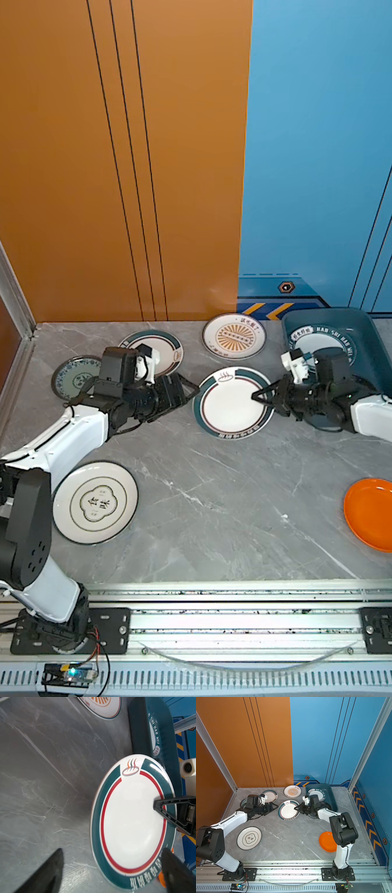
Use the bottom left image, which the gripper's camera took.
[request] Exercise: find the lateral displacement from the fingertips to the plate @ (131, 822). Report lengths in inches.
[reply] right by 1.2 in
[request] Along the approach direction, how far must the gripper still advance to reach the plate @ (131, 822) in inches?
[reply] approx. 3.4 in
